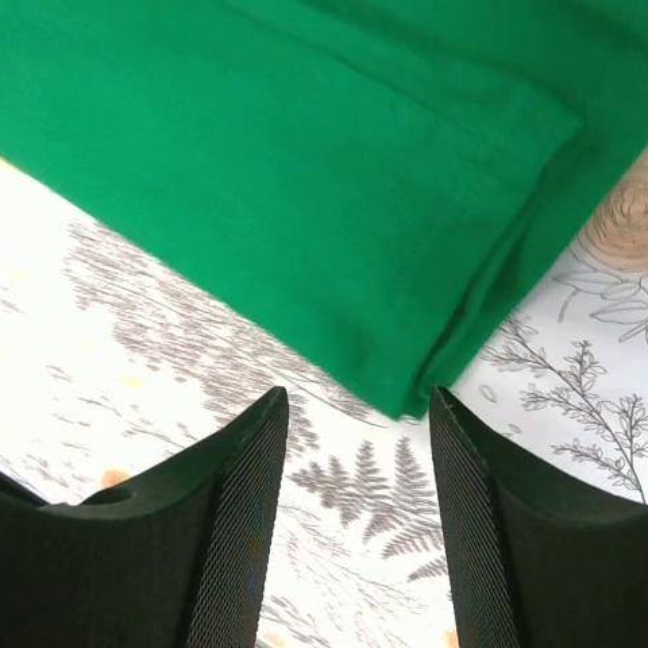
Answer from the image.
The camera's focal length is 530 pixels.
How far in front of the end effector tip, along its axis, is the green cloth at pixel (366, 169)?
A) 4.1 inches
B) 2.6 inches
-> B)
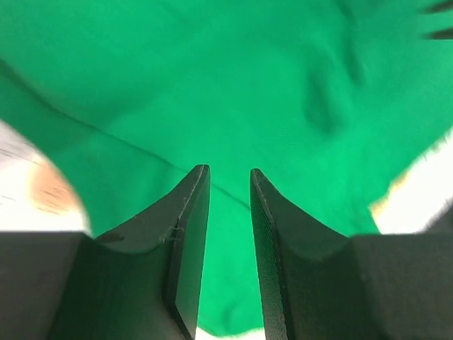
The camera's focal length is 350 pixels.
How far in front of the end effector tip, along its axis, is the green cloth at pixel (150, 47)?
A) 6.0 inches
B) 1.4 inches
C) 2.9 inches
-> C)
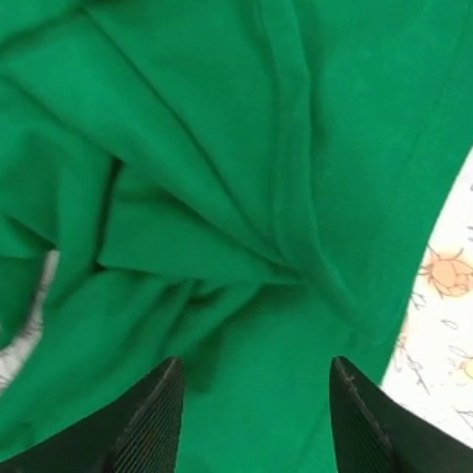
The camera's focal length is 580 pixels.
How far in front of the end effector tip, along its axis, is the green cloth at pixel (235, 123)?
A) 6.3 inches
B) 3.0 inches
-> B)
